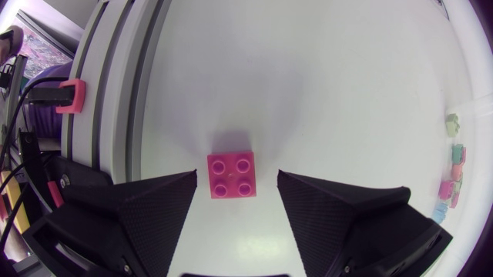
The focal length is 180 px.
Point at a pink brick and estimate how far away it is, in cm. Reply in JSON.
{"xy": [232, 176], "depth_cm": 11.4}
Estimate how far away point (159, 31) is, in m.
0.137
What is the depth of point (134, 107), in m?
0.121
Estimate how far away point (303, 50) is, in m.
0.138
